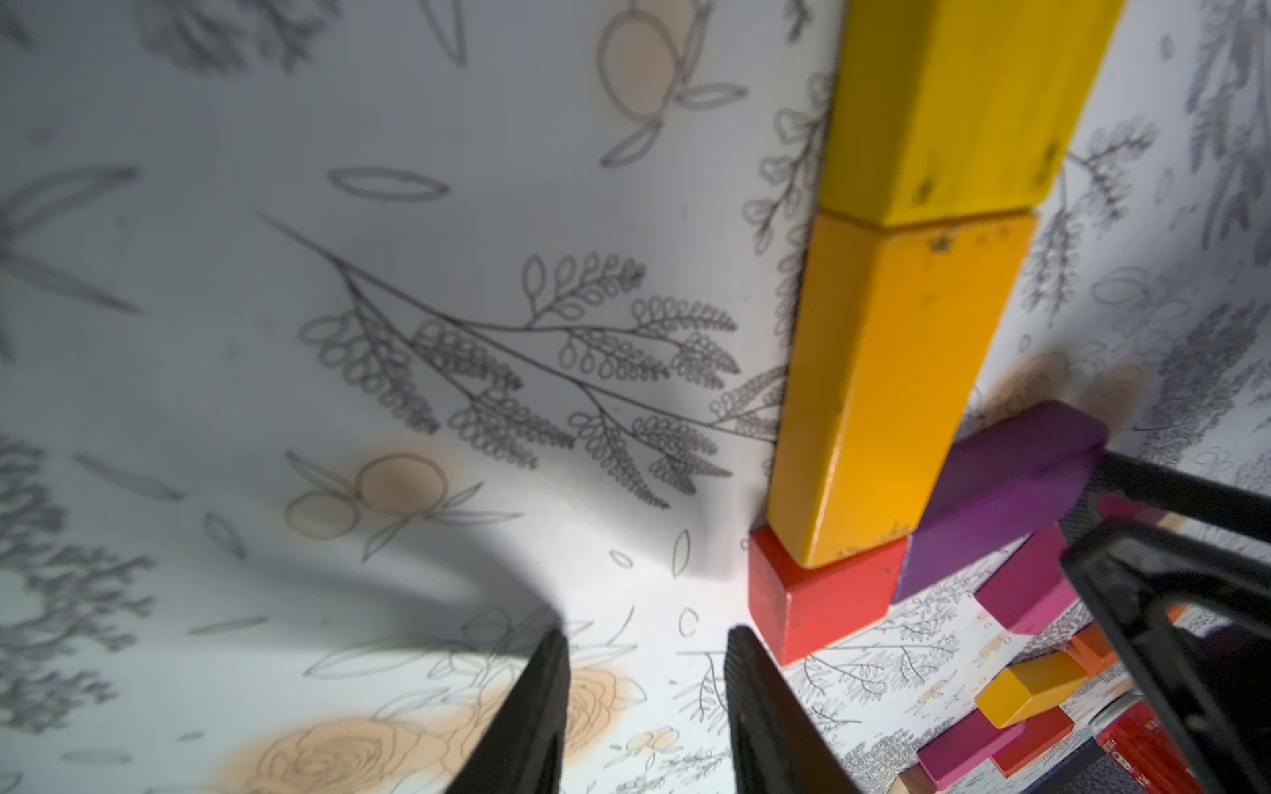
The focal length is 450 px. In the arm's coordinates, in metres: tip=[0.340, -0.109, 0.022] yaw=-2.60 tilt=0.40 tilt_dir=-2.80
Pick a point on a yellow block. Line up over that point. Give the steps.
Yellow block: pixel (902, 299)
Where the gripper would land: (632, 621)
Gap right in the picture: about 0.034 m
Gap up in the picture: about 0.072 m
Picture right, in the arm's axes = (cos(yaw), sin(yaw)) = (cos(-2.60), sin(-2.60)) = (-0.857, -0.516)
Picture up, in the arm's axes = (-sin(yaw), cos(yaw)) = (0.516, -0.857)
Move = gap right * picture right + gap up * picture up = 0.034 * (-0.857, -0.516) + 0.072 * (0.516, -0.857) = (0.008, -0.079) m
New position = tip + move = (0.340, -0.109) + (0.008, -0.079) = (0.348, -0.188) m
Length of the move = sqrt(0.008^2 + (-0.079)^2) = 0.079 m
Lined up before moving (within 0.02 m)? 0.079 >= 0.02, so no
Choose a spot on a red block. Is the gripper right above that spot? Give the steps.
Red block: pixel (809, 607)
Where the gripper would land: (632, 621)
Gap right in the picture: about 0.035 m
Gap up in the picture: about 0.007 m
Picture right, in the arm's axes = (cos(yaw), sin(yaw)) = (cos(-2.60), sin(-2.60)) = (-0.857, -0.516)
Picture up, in the arm's axes = (-sin(yaw), cos(yaw)) = (0.516, -0.857)
Move = gap right * picture right + gap up * picture up = 0.035 * (-0.857, -0.516) + 0.007 * (0.516, -0.857) = (-0.026, -0.024) m
New position = tip + move = (0.340, -0.109) + (-0.026, -0.024) = (0.314, -0.133) m
Length of the move = sqrt((-0.026)^2 + (-0.024)^2) = 0.035 m
Lined up (within 0.02 m)? 0.035 >= 0.02, so no
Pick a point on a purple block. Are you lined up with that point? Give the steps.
Purple block: pixel (1017, 472)
Where the gripper would land: (632, 621)
Gap right in the picture: about 0.090 m
Gap up in the picture: about 0.024 m
Picture right, in the arm's axes = (cos(yaw), sin(yaw)) = (cos(-2.60), sin(-2.60)) = (-0.857, -0.516)
Picture up, in the arm's axes = (-sin(yaw), cos(yaw)) = (0.516, -0.857)
Move = gap right * picture right + gap up * picture up = 0.090 * (-0.857, -0.516) + 0.024 * (0.516, -0.857) = (-0.065, -0.067) m
New position = tip + move = (0.340, -0.109) + (-0.065, -0.067) = (0.275, -0.176) m
Length of the move = sqrt((-0.065)^2 + (-0.067)^2) = 0.093 m
Lined up (within 0.02 m)? 0.093 >= 0.02, so no
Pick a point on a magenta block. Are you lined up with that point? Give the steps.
Magenta block: pixel (973, 740)
Where the gripper would land: (632, 621)
Gap right in the picture: about 0.194 m
Gap up in the picture: about -0.193 m
Picture right, in the arm's axes = (cos(yaw), sin(yaw)) = (cos(-2.60), sin(-2.60)) = (-0.857, -0.516)
Picture up, in the arm's axes = (-sin(yaw), cos(yaw)) = (0.516, -0.857)
Move = gap right * picture right + gap up * picture up = 0.194 * (-0.857, -0.516) + (-0.193) * (0.516, -0.857) = (-0.266, 0.065) m
New position = tip + move = (0.340, -0.109) + (-0.266, 0.065) = (0.074, -0.044) m
Length of the move = sqrt((-0.266)^2 + 0.065^2) = 0.274 m
Lined up (within 0.02 m)? 0.274 >= 0.02, so no
